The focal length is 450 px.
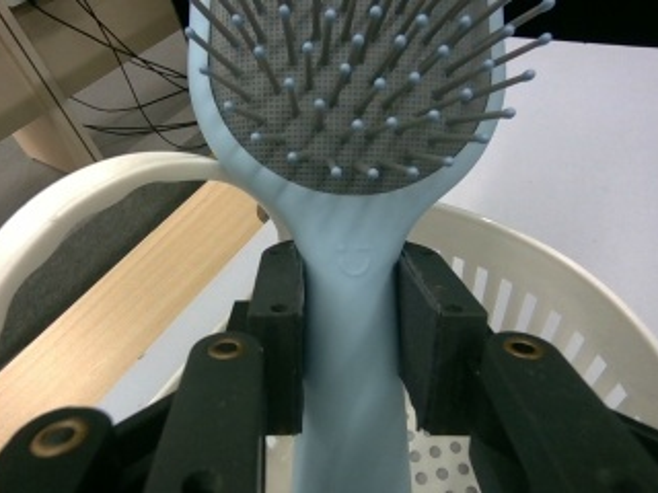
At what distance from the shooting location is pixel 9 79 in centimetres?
120.3

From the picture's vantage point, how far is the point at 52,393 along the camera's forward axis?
26.3cm

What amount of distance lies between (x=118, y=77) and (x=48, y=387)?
2.191 meters

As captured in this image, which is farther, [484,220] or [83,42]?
[83,42]

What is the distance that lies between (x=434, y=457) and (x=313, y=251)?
0.432 feet

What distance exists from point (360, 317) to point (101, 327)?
0.258 m

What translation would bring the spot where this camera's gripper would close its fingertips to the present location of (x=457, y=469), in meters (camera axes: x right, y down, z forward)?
(0.046, 0.082, 0.066)

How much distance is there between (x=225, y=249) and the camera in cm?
31.6

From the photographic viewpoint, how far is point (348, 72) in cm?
8.4

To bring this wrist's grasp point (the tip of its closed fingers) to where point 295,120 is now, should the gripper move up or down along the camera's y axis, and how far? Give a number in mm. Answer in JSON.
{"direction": "up", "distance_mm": 33}

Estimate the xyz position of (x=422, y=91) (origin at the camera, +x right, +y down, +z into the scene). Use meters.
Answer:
(0.019, -0.031, 0.090)

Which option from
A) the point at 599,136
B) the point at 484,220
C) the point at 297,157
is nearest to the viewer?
the point at 297,157

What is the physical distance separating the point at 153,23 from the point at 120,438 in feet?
5.655

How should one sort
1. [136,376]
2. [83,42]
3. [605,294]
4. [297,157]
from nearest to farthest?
[297,157] → [605,294] → [136,376] → [83,42]

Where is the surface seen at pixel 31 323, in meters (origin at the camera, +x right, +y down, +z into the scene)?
(-0.833, 0.216, 1.209)

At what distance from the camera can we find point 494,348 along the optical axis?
71 mm

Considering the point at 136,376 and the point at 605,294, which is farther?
the point at 136,376

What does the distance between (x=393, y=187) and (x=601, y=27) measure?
0.556 m

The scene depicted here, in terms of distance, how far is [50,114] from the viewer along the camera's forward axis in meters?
1.332

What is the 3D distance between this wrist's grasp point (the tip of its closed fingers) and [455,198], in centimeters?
20.0

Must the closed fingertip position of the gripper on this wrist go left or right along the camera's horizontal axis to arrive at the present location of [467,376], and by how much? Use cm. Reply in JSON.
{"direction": "right", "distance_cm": 1.9}

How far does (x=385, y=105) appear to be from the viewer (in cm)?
8.8

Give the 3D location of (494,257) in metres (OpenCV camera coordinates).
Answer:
(0.050, 0.003, 0.137)

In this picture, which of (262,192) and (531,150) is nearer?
(262,192)

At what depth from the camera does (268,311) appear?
3.00 inches

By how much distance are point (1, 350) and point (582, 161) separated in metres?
1.392

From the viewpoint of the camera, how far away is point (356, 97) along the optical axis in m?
0.088
